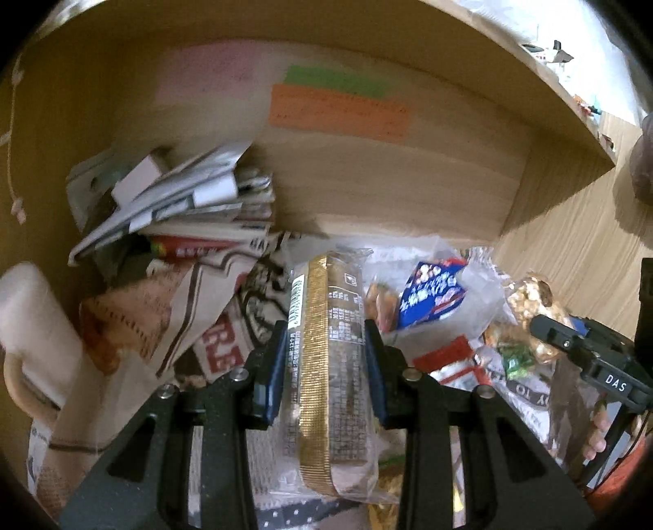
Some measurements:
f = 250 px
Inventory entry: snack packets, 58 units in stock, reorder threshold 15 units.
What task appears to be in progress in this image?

Picking up or placing a packaged item

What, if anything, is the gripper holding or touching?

The gripper is holding a clear plastic package with a gold stripe and printed text.

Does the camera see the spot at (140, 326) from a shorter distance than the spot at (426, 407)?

No

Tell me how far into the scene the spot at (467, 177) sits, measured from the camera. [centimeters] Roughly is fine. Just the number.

40

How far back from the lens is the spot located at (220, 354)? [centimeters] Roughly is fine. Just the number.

24

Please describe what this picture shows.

A black two-jawed gripper holds a clear package with a gold stripe above a cluttered wooden compartment containing papers, bags and snack packets, with a second black gripper visible at the right.

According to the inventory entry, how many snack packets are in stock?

There are 58 units of snack packets in stock.

